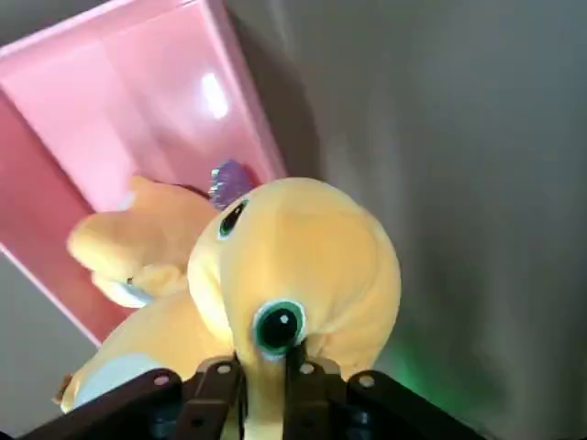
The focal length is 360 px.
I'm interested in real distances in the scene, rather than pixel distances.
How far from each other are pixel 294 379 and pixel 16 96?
1.228 ft

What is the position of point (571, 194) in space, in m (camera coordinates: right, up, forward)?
(0.297, 0.033, 0.378)

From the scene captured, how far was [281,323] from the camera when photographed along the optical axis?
0.400ft

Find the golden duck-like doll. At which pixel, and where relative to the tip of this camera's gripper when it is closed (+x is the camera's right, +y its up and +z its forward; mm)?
[311,266], offset (14, 36, -28)

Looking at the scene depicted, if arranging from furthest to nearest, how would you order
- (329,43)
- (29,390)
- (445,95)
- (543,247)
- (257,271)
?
(29,390)
(543,247)
(445,95)
(329,43)
(257,271)

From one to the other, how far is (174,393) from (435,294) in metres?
0.422

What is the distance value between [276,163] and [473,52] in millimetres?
200

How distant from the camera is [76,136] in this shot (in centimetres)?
34.5

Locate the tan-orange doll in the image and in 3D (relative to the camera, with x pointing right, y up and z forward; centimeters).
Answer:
(156, 234), at (-12.2, -0.8, 31.3)

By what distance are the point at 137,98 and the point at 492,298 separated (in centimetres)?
47.8

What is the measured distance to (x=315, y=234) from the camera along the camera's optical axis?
0.442ft

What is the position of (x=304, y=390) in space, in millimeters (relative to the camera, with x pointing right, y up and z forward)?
(2, -45, 96)

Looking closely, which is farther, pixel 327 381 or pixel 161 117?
pixel 161 117

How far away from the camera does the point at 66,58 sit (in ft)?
1.001

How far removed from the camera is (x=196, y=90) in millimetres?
320

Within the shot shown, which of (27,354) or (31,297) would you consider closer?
(31,297)

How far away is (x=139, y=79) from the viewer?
315 millimetres

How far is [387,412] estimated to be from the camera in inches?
3.54

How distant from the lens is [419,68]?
31.0 centimetres
